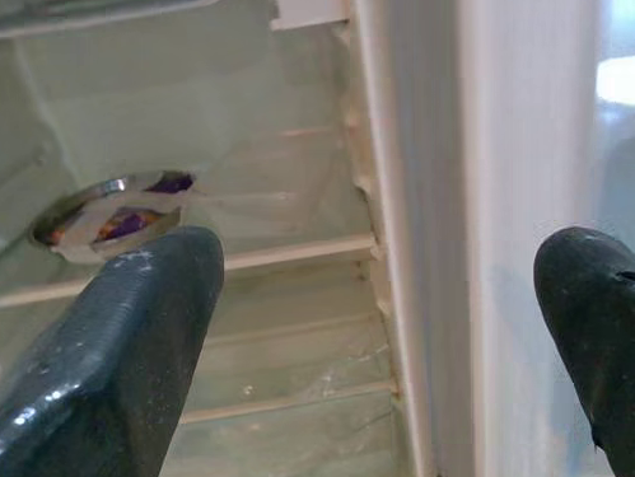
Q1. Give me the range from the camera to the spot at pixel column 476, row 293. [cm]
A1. Around 21.1 cm

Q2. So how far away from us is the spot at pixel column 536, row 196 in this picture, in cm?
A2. Around 17.9 cm

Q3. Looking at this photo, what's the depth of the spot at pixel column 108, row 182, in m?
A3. Around 0.624 m

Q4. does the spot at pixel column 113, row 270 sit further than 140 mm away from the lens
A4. No

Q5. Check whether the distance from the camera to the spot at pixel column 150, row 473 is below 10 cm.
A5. Yes

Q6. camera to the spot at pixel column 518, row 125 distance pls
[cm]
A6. Around 16.6 cm

